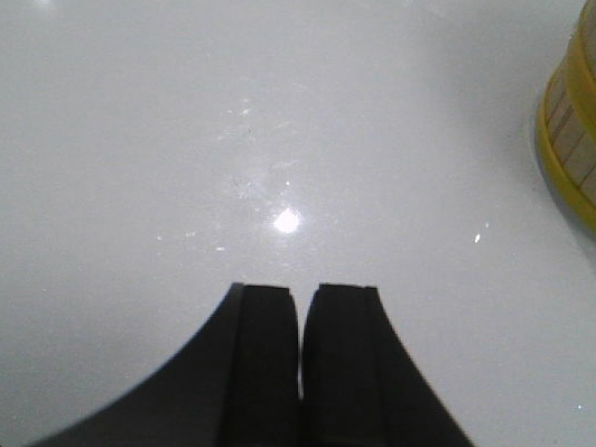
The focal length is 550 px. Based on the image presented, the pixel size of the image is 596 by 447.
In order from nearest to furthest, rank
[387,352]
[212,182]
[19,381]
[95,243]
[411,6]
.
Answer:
[387,352] < [19,381] < [95,243] < [212,182] < [411,6]

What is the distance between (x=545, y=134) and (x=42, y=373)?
13.30 inches

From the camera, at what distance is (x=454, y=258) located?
13.13 inches

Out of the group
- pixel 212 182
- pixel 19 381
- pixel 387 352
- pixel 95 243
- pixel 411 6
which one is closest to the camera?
pixel 387 352

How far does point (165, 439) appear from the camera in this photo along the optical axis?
66 millimetres

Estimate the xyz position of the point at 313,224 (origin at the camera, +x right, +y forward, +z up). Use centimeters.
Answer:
(1.0, 34.5, -0.1)

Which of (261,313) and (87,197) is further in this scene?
(87,197)

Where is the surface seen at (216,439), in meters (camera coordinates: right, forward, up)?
(-0.010, 0.066, -0.025)

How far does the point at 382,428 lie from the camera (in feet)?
0.240

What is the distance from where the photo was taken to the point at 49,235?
34.2 cm

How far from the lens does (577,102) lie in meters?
0.322

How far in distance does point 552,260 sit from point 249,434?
1.006 feet

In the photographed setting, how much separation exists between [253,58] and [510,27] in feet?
0.688

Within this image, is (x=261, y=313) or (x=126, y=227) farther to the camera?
(x=126, y=227)

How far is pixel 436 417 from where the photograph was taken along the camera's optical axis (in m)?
0.076

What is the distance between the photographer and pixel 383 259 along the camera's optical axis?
33.3cm

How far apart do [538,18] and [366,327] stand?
0.437m

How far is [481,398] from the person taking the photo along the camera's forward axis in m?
0.291

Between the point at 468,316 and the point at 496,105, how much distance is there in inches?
6.60

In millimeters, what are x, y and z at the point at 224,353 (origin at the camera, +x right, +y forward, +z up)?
(-11, 85, -20)

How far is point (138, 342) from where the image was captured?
307mm

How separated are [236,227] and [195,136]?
0.081m

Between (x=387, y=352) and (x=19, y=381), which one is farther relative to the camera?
(x=19, y=381)
